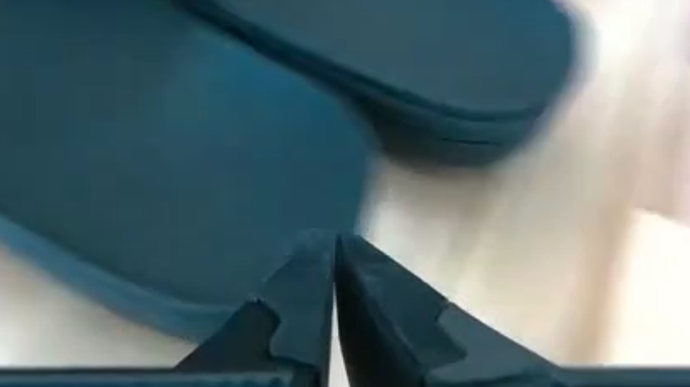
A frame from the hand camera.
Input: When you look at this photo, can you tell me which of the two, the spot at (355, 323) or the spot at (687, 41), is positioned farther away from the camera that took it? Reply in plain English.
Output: It's the spot at (687, 41).
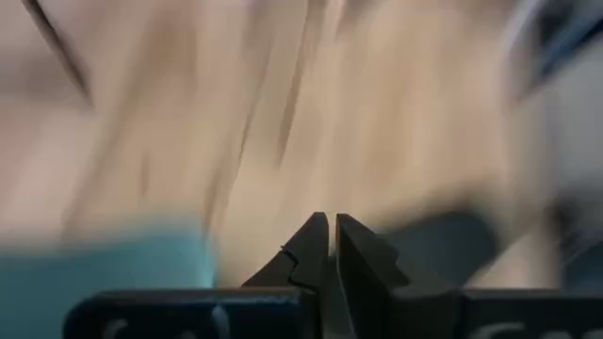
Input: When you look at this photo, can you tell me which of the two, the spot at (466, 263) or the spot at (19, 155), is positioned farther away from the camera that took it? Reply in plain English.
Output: It's the spot at (466, 263).
